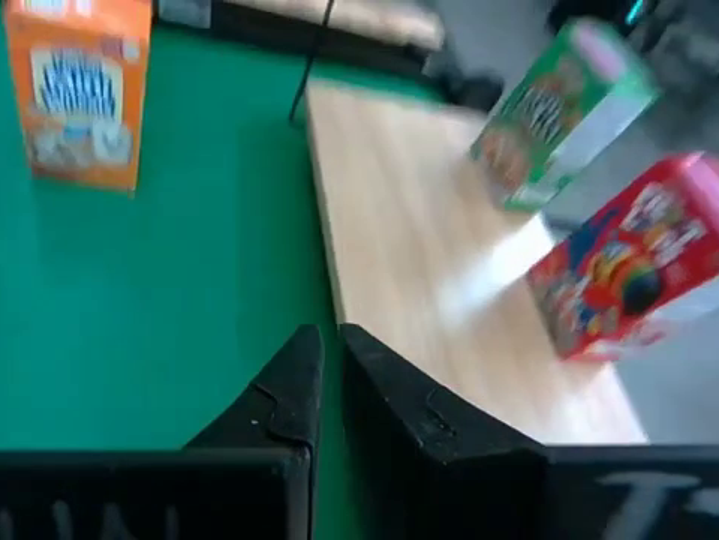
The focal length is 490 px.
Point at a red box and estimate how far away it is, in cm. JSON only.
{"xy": [670, 254], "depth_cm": 26.2}
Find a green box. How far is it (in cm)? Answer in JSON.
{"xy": [586, 90], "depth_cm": 31.9}
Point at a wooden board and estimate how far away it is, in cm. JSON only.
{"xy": [433, 254], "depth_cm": 34.8}
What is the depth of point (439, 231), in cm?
36.4
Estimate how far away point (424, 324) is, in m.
0.307
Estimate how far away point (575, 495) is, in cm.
3.5
